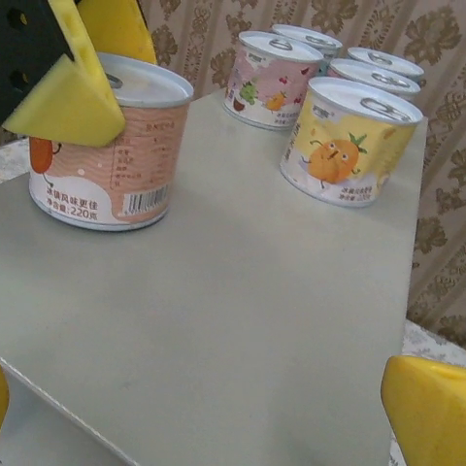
<question>Mirror this picture across its horizontal midline: is the peach can at (115, 186) now right or left of centre?</question>
<answer>left</answer>
<question>If this photo were mirrored horizontally, on which side of the pink can at (275, 68) would the gripper appear, right or left?</question>
<answer>right</answer>
<question>Dragging both straight at the camera, does the pink can at (275, 68) reach it before the peach can at (115, 186)?</question>
<answer>no</answer>
<question>If a person described the peach can at (115, 186) as being to the left of the yellow can at (354, 128) here, did they make an error?</question>
<answer>no</answer>
<question>If the pink can at (275, 68) is towed to the right on screen, is it being pulled toward the yellow can at (354, 128)?</question>
<answer>yes</answer>
